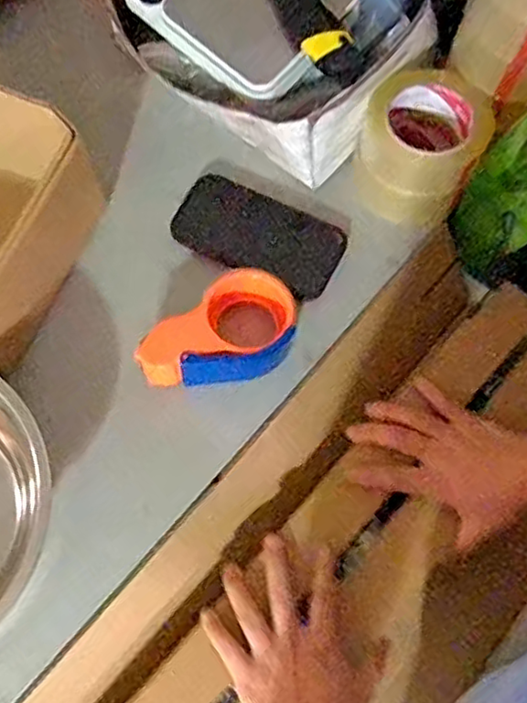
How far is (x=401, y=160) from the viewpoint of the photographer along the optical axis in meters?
0.606

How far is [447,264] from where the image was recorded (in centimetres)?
66.1

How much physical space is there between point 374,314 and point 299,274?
82 mm

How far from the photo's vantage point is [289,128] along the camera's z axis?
59.0cm

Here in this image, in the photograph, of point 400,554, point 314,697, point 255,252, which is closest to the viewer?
point 314,697

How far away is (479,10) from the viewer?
0.569 meters

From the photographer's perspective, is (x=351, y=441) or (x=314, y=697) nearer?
(x=314, y=697)

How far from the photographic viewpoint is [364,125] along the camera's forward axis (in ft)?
1.979

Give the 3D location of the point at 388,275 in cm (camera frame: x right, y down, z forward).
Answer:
(12.0, -7.4, 63.5)

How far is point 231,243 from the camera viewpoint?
0.637 m

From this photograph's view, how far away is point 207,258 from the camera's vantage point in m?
0.636

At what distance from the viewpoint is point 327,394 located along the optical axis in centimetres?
60.3

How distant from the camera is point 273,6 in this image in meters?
0.613

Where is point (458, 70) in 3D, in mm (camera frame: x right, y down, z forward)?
(177, -256, 608)

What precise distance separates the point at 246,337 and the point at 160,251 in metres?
0.141

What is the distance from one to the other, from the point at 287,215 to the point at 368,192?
7.9 centimetres

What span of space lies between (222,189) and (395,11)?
0.748ft

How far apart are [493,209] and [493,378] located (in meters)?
0.229

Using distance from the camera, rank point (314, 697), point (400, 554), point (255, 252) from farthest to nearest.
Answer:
point (255, 252), point (400, 554), point (314, 697)

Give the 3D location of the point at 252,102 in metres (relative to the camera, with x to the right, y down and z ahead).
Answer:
(-0.011, -0.233, 0.612)

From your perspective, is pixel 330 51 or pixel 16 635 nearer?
pixel 16 635

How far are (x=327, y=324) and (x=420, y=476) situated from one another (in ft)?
0.546
